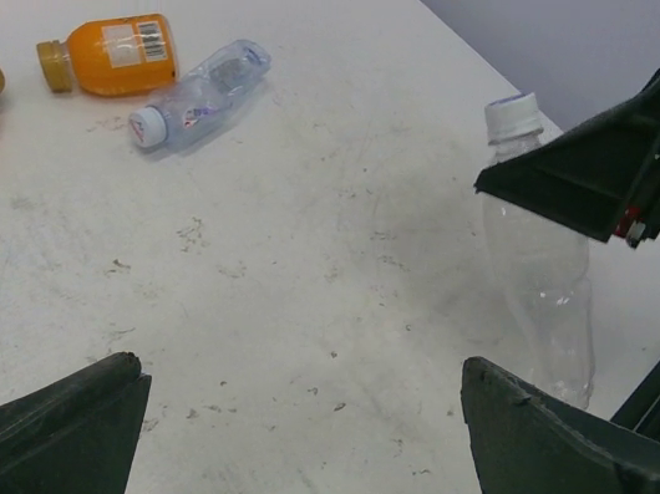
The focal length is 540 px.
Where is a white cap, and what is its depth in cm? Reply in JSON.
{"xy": [513, 116], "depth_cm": 30.6}
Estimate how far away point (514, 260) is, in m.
0.333
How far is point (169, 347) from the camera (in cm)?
40.8
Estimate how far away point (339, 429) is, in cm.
41.2
